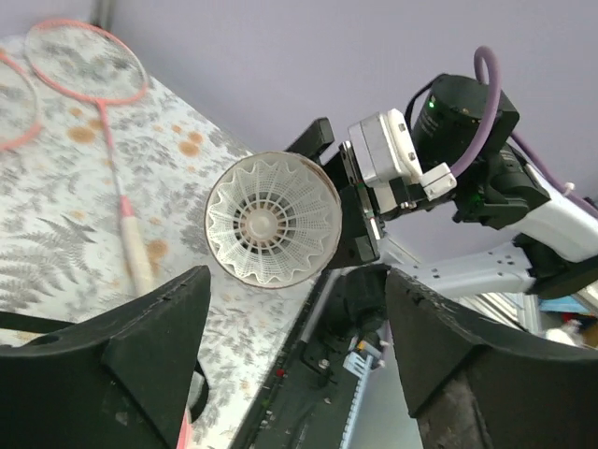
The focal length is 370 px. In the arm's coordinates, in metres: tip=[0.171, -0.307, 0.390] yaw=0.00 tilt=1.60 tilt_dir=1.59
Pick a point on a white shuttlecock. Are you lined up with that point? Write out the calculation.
White shuttlecock: at (273, 210)
Where the gripper would land if it went straight down: (132, 447)
Offset right in the image ≈ -0.007 m, ignoring height (the point only appears right of the landing spot because of the viewpoint)
Offset up in the image ≈ 0.045 m
Image right, in the arm's axes = (cos(yaw), sin(yaw)) = (cos(0.00), sin(0.00)) = (1.000, 0.000)
Image up, in the arm's axes = (-sin(yaw), cos(yaw)) = (0.000, 1.000)
Move = offset right * image right + offset up * image up = -0.007 * (1.000, 0.000) + 0.045 * (0.000, 1.000) = (-0.007, 0.045) m
Target = tip + move = (0.171, -0.307) + (-0.007, 0.045) = (0.164, -0.262) m
Length of the move = sqrt((-0.007)^2 + 0.045^2) = 0.046 m
Lined up (within 0.02 m)? 0.046 >= 0.02, so no
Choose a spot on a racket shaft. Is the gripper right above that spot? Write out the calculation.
Racket shaft: at (135, 253)
Where the gripper would land if it went straight down: (132, 447)
Offset right in the image ≈ -0.068 m
Offset up in the image ≈ 0.227 m
Image right, in the arm's axes = (cos(yaw), sin(yaw)) = (cos(0.00), sin(0.00)) = (1.000, 0.000)
Image up, in the arm's axes = (-sin(yaw), cos(yaw)) = (0.000, 1.000)
Move = offset right * image right + offset up * image up = -0.068 * (1.000, 0.000) + 0.227 * (0.000, 1.000) = (-0.068, 0.227) m
Target = tip + move = (0.171, -0.307) + (-0.068, 0.227) = (0.103, -0.080) m
Length of the move = sqrt((-0.068)^2 + 0.227^2) = 0.237 m
Lined up (within 0.02 m)? 0.237 >= 0.02, so no
